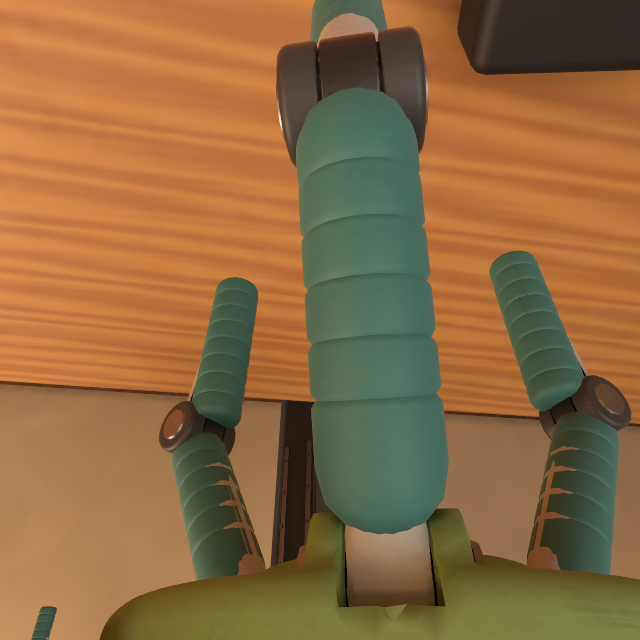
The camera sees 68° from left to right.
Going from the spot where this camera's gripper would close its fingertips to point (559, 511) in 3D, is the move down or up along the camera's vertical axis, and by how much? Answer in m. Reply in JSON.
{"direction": "down", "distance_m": 0.063}

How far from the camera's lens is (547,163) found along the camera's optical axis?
0.31 m

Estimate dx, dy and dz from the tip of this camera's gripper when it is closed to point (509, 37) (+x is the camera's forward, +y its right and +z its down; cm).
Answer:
(7.8, 7.0, -9.8)

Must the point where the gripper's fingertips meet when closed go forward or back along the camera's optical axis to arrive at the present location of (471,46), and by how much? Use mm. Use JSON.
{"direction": "forward", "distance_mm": 89}

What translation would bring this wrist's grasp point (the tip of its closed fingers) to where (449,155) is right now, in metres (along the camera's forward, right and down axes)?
(0.179, 0.072, -0.081)

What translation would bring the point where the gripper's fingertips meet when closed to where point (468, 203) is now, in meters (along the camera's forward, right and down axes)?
(0.209, 0.093, -0.057)

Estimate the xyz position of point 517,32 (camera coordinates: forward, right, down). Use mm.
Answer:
(206, 86, -125)

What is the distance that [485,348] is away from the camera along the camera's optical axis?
47.8 centimetres

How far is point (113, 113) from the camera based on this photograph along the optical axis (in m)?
0.29

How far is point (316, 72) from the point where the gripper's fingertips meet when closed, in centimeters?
7.9

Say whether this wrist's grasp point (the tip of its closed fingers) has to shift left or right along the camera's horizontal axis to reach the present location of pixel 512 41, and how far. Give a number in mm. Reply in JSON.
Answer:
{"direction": "right", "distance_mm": 72}

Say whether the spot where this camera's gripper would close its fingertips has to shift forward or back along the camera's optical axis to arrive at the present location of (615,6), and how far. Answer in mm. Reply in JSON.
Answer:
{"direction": "forward", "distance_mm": 68}

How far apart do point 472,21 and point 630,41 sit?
0.07 metres

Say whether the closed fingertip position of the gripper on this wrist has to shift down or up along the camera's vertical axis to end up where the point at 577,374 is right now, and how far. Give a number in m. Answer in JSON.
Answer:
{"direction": "down", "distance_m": 0.039}

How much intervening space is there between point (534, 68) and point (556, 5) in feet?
0.08

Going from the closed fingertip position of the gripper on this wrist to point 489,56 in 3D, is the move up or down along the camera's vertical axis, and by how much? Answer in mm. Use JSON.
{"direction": "up", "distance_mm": 93}

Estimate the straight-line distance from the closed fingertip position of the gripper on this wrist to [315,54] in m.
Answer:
0.08

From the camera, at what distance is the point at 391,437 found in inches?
1.70

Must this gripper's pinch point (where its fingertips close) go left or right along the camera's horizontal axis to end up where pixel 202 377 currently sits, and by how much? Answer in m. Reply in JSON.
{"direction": "left", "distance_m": 0.045}
